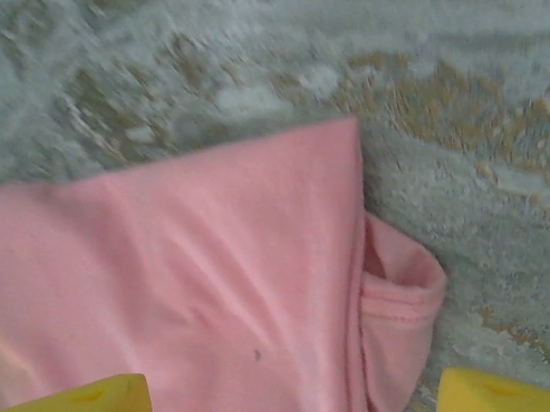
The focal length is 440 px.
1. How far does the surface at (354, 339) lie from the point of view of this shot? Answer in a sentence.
I'd estimate 146 millimeters.
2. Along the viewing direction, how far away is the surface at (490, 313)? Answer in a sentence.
I'd say 137 millimeters.
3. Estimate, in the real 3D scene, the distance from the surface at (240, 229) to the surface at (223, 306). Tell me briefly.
About 33 millimeters, straight-line.
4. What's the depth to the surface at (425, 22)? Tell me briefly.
Somewhere near 156 millimeters.
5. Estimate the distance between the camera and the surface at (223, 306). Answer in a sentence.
The depth is 175 millimeters.
